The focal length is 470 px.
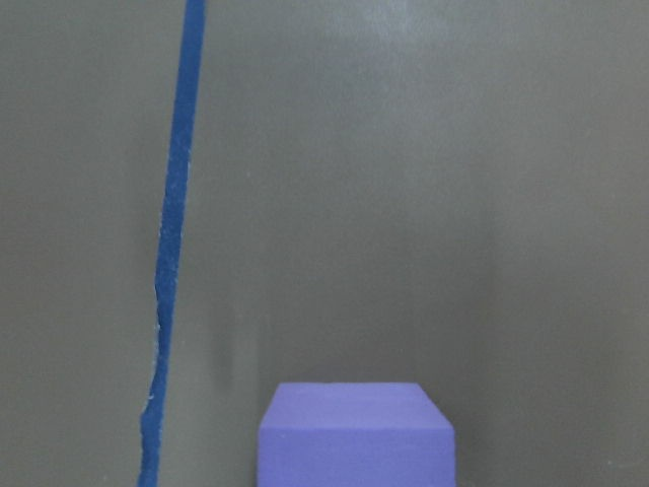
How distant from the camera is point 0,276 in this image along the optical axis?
8.18 inches

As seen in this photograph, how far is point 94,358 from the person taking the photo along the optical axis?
206mm

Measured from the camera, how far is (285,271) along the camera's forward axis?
209 millimetres

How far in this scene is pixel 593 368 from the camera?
0.207 m

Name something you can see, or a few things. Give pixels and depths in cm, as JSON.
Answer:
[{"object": "purple block", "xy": [355, 435], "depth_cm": 13.6}]

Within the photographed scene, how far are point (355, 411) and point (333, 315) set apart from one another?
5.7 centimetres

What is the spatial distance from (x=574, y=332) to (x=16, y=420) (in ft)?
0.816

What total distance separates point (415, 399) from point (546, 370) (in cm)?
7.1

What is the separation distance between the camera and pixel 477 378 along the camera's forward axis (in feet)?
0.677

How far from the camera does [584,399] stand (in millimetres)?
206

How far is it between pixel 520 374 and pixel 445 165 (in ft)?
0.324

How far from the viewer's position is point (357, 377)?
205 millimetres

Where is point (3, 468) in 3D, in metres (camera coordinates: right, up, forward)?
(-0.140, -0.098, 0.202)

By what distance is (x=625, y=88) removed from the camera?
217 millimetres

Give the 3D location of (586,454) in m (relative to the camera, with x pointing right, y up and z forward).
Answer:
(0.115, -0.093, 0.205)
